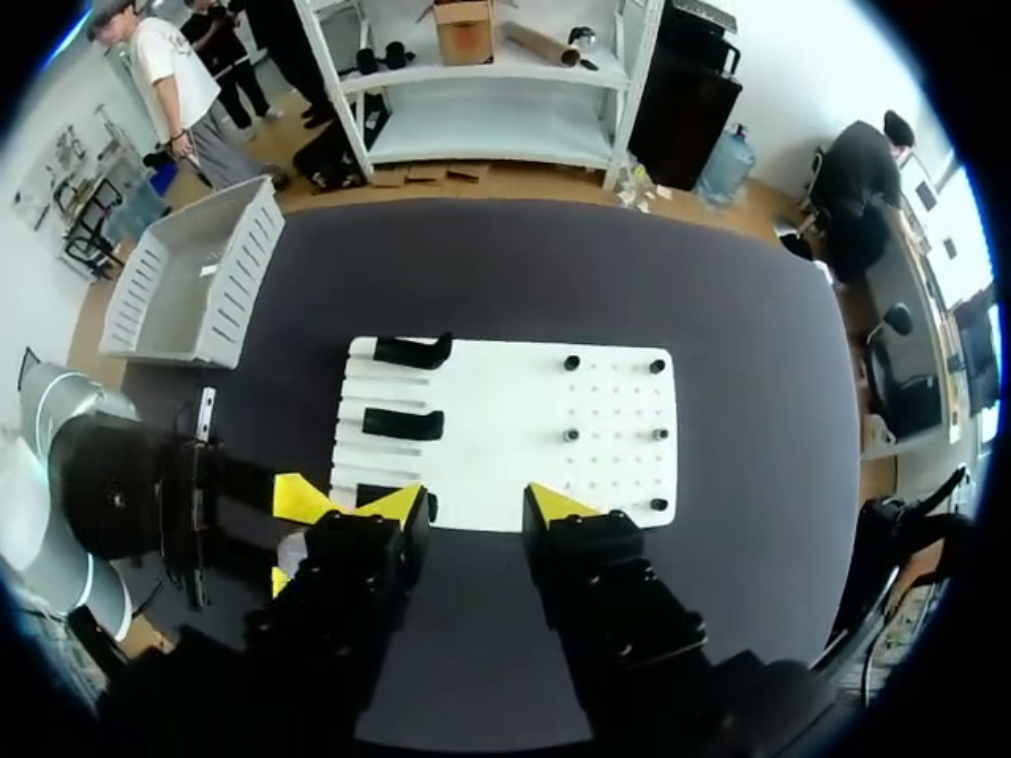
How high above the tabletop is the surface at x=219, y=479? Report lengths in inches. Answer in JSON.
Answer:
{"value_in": 5.8}
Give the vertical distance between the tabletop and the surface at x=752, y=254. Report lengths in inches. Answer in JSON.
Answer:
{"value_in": 0.0}
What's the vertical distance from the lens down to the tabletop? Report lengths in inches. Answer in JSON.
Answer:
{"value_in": 10.8}
